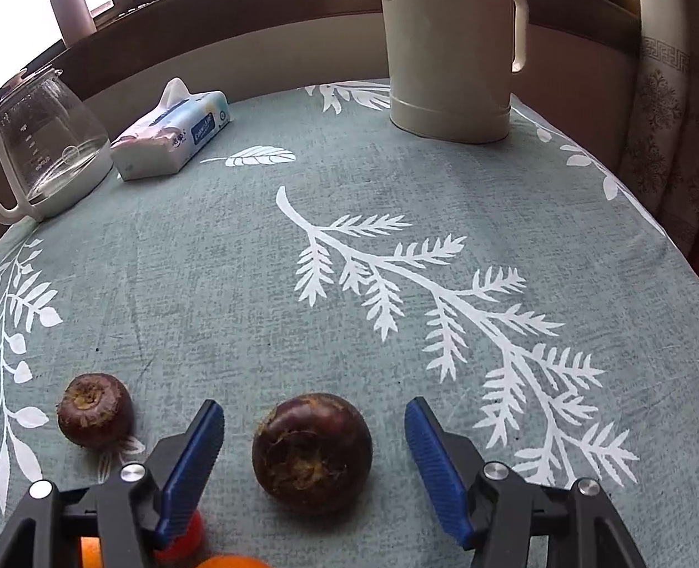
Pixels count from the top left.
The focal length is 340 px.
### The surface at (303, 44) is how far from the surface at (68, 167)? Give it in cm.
approx 39.3 cm

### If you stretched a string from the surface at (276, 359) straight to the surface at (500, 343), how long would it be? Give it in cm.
Estimated: 10.4 cm.

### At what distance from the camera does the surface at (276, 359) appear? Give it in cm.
Approximately 15.1 cm.

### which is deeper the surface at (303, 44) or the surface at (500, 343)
That's the surface at (303, 44).

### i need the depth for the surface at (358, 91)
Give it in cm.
38.4 cm, roughly.

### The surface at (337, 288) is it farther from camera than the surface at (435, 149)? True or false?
False.

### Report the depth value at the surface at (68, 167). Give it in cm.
Depth: 31.1 cm.

